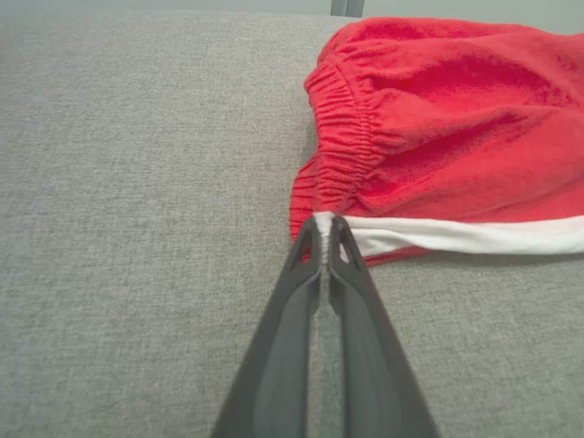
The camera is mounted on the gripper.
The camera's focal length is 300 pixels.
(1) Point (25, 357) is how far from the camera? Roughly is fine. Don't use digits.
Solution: four inches
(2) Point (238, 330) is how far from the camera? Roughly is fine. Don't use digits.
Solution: four inches
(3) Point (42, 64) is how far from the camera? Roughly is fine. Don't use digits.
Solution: eight inches
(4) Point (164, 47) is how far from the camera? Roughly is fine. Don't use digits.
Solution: nine inches
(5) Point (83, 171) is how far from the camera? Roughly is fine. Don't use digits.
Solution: six inches
